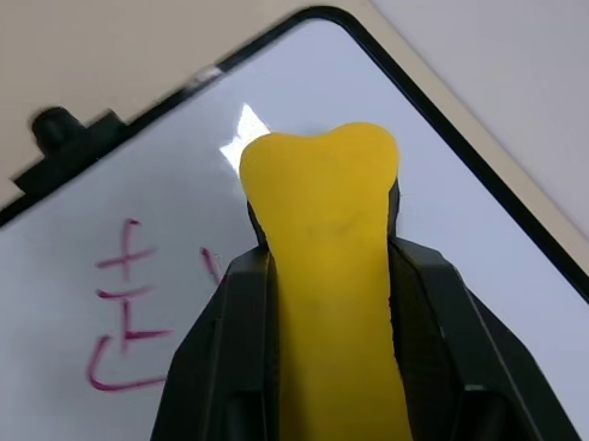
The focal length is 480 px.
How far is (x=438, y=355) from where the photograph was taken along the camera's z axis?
0.067 metres

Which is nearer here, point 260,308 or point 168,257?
point 260,308

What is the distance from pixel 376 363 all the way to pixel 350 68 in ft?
0.272

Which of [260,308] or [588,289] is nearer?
[260,308]

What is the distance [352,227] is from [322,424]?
0.038m

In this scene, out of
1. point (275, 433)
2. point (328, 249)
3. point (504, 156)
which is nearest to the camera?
point (275, 433)

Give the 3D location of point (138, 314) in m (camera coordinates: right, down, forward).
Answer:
(-0.039, 0.024, 0.118)

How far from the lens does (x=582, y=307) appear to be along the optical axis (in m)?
0.114

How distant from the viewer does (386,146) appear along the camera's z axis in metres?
0.100

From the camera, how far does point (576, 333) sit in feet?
0.366

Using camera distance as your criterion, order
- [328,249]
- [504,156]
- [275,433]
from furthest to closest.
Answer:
[504,156]
[328,249]
[275,433]

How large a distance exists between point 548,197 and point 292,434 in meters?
0.094

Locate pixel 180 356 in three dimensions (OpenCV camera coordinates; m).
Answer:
(-0.016, 0.020, 0.068)

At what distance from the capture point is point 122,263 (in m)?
0.120

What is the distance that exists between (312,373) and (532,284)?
0.204 feet

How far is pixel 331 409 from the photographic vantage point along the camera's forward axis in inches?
3.42

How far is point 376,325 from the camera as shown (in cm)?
8.9

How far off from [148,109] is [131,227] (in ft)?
0.110

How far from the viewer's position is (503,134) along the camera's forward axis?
0.136 m

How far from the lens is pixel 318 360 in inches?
3.41

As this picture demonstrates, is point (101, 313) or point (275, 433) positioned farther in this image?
point (101, 313)

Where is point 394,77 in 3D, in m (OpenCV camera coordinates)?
(0.028, -0.041, 0.135)

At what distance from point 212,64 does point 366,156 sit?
62 mm
